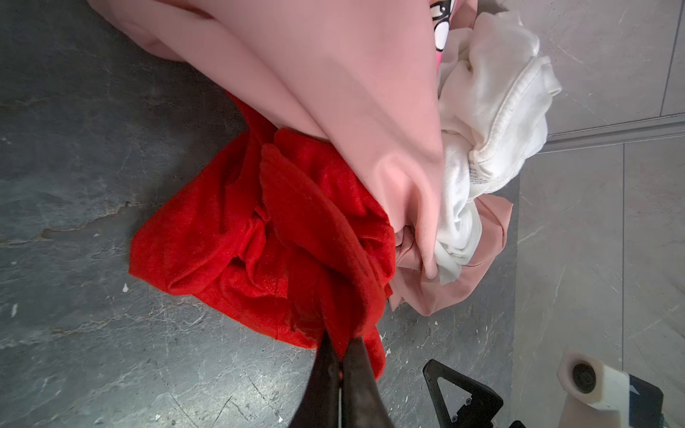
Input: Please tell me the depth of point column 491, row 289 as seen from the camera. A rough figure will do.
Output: 19 in, roughly.
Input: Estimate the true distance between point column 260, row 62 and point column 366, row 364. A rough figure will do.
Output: 5 in
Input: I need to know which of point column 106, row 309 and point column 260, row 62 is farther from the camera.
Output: Looks like point column 106, row 309.
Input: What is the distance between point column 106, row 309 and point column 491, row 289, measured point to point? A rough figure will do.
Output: Roughly 23 in.
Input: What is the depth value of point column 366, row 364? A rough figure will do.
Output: Its depth is about 3 in.
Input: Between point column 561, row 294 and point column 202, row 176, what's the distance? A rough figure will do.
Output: Around 31 in, point to point.
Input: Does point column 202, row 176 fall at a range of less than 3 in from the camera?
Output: No
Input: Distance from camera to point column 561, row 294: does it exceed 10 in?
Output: Yes
